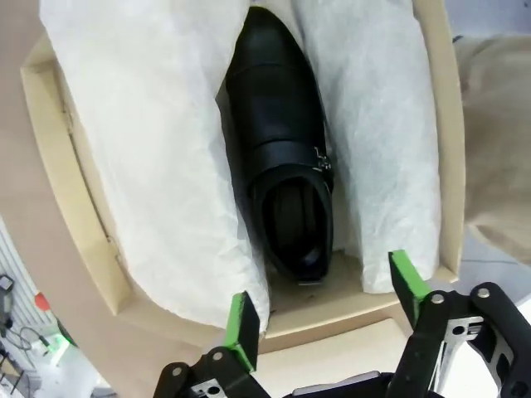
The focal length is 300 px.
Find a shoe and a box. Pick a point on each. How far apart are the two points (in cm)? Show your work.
Shoe: at (271, 87), depth ≈ 22.5 cm
Box: at (310, 314), depth ≈ 27.2 cm
Difference across the image ≈ 20.1 cm
Depth difference = 27.2 - 22.5 = 4.7 cm
Total distance = sqrt(difference across the image^2 + depth difference^2) = sqrt(20.1^2 + 4.7^2) = 20.6 cm
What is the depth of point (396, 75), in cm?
20.9
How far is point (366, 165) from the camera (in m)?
0.241
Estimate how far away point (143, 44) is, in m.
0.179
